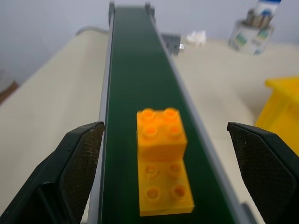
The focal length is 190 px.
The width across the yellow-orange block seen at (163,158) works out to 0.029 m.
From one end to the other, the yellow-orange block seen at (163,158) is roughly 0.062 m.
